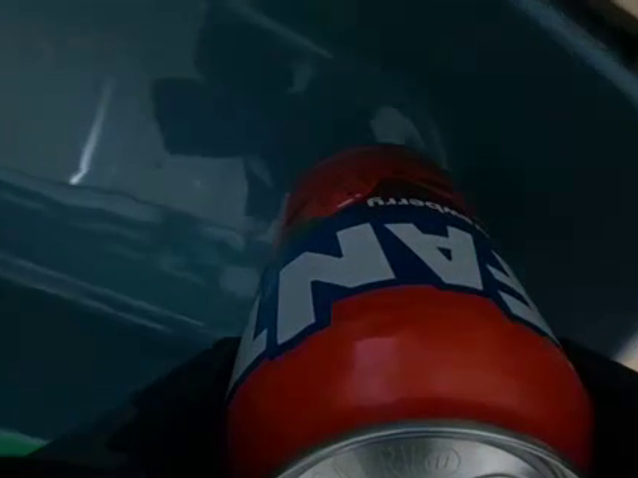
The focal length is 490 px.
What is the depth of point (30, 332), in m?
0.209
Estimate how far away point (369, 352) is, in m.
0.075
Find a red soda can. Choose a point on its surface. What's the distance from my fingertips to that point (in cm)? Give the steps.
Where the fingertips would meet: pixel (385, 356), depth: about 10.9 cm
Red soda can: pixel (411, 420), depth: about 6.9 cm
Ahead = object depth - fingertip depth = 6.9 - 10.9 = -4.0 cm
Right of the fingertips: about 0.0 cm
Down from the fingertips: about 0.2 cm
Distance = sqrt(ahead^2 + right^2 + down^2) = sqrt((-4.0)^2 + 0.0^2 + 0.2^2) = 4.0 cm
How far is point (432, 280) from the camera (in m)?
0.084
